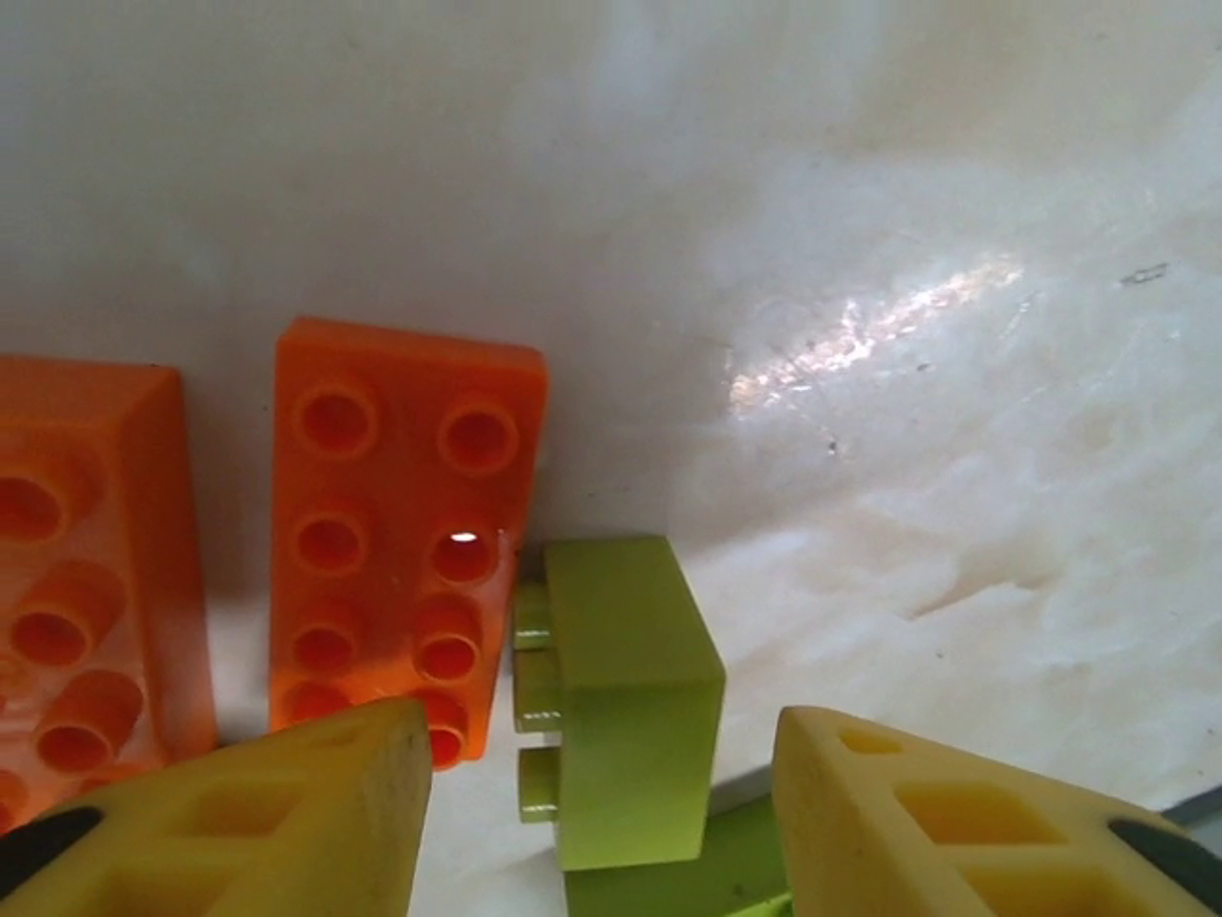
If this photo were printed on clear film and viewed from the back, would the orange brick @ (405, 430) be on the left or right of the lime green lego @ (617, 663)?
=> right
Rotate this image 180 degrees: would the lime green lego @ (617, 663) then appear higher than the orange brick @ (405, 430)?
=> yes
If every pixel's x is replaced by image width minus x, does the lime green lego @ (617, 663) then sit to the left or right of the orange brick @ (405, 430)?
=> left
